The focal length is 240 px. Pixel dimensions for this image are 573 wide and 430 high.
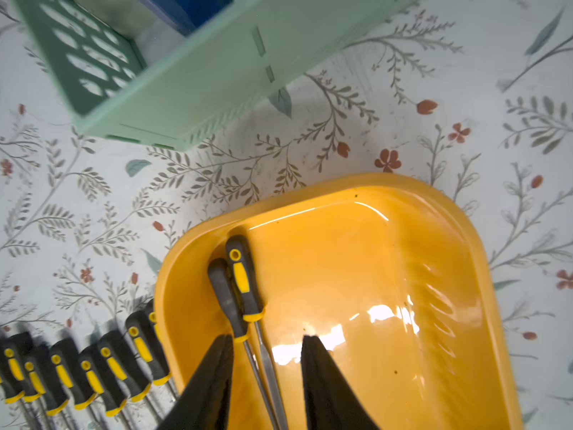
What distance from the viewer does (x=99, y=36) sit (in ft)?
0.433

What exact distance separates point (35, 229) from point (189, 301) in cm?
18.2

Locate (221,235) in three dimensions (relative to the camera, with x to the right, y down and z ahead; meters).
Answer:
(-0.050, 0.015, 0.180)

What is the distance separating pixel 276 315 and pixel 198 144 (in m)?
0.140

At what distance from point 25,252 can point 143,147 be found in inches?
6.19

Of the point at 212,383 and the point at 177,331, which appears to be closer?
the point at 212,383

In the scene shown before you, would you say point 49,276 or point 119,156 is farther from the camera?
point 49,276

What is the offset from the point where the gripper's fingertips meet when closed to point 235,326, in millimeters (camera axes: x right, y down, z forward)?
(-33, 30, 86)

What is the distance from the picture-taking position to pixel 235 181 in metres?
0.184

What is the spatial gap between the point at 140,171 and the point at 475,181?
248 mm

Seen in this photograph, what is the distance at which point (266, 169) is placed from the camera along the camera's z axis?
0.181 m

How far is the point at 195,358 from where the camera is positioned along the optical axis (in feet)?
0.485

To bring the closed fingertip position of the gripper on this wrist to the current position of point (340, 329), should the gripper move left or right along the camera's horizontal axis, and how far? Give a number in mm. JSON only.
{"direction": "right", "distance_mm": 48}

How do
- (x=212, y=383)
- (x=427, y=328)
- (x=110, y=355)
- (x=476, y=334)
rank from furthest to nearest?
(x=110, y=355) > (x=427, y=328) > (x=476, y=334) > (x=212, y=383)

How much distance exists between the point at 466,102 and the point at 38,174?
340 mm

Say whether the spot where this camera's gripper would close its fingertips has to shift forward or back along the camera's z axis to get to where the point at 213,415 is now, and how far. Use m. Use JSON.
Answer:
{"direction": "back", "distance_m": 0.028}

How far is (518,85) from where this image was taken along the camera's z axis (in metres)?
0.161

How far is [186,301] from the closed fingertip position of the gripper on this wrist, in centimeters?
7.7

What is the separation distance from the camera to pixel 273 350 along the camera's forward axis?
0.198 metres

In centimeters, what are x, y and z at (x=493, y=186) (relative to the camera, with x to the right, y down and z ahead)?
(13.6, -1.8, 17.0)

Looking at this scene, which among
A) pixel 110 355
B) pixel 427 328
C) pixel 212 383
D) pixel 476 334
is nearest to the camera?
pixel 212 383

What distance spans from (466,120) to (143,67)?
225 millimetres

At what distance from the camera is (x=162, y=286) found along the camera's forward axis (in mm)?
128

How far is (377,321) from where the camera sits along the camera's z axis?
18.7 cm

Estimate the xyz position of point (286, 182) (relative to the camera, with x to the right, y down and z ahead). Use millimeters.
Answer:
(-1, -23, 181)

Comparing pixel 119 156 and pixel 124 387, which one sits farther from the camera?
pixel 124 387

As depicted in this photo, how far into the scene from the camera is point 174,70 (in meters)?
0.092
